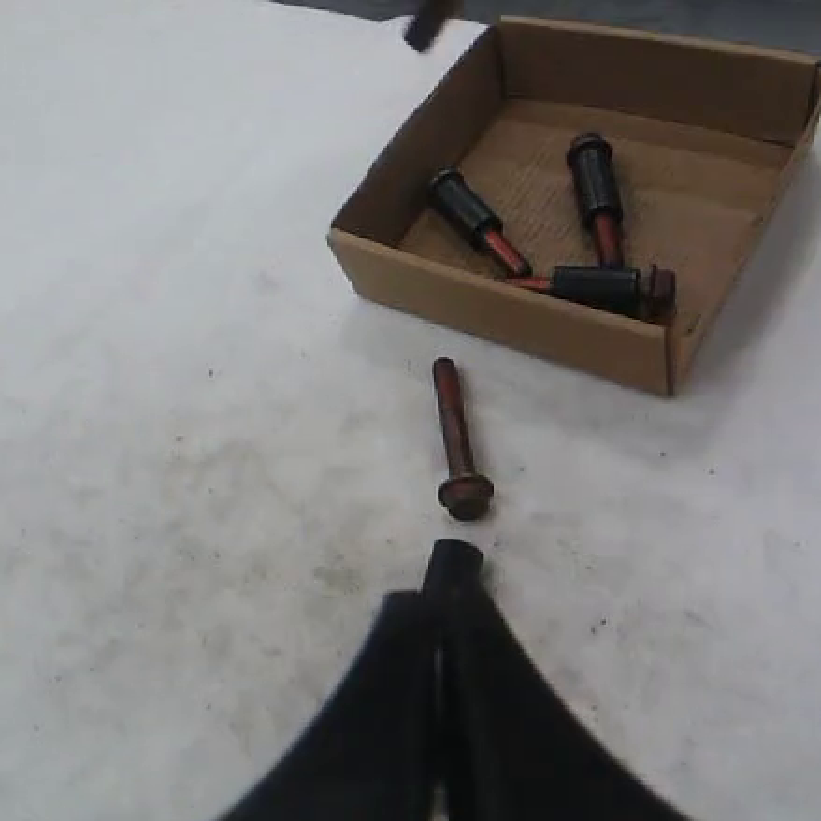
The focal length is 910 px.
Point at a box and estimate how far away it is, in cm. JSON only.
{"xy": [490, 309], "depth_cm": 35.9}
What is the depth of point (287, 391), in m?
0.389
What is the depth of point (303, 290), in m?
0.422
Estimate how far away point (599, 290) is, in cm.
36.4
